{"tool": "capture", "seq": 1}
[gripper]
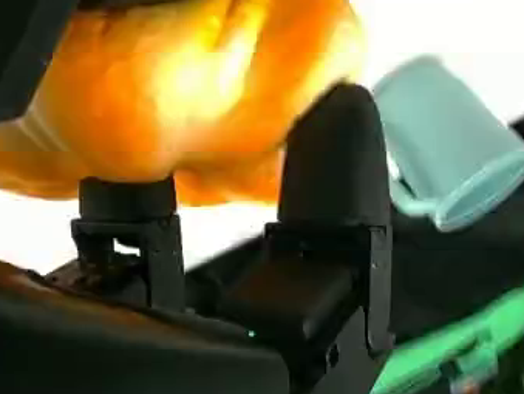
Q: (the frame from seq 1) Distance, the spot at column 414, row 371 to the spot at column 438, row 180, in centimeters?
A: 69.9 centimeters.
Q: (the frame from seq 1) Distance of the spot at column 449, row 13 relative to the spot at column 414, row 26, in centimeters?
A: 2.6 centimeters.
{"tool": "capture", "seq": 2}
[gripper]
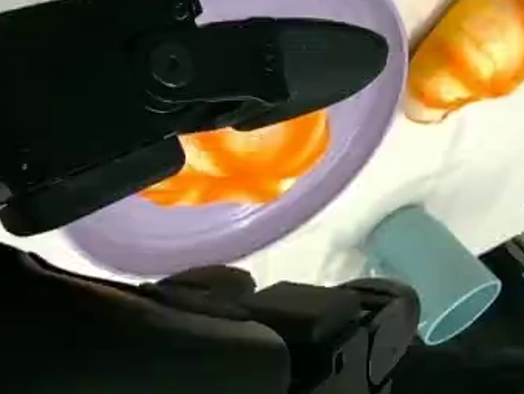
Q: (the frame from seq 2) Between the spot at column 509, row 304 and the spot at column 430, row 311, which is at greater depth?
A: The spot at column 509, row 304.
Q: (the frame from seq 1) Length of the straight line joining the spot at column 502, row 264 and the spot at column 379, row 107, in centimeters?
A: 60.1 centimeters.
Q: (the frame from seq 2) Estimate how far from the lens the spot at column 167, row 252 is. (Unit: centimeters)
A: 35.8 centimeters.
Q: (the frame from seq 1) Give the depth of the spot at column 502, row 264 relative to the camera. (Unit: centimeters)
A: 90.4 centimeters.
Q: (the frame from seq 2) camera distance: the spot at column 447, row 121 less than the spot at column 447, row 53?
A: No.
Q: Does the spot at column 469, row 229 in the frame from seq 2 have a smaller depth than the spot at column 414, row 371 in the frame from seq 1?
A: Yes.
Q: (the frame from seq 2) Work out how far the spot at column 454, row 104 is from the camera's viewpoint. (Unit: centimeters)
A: 37.2 centimeters.
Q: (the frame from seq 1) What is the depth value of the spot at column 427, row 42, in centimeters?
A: 39.3 centimeters.
